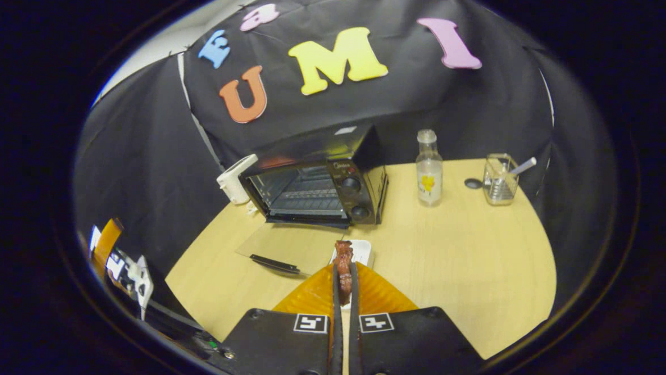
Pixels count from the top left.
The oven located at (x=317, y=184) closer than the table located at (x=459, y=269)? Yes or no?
No.

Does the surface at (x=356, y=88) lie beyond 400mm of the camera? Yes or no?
Yes.

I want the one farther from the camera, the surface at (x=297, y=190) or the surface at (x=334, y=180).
The surface at (x=297, y=190).

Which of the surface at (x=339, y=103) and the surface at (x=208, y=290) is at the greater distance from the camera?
The surface at (x=339, y=103).

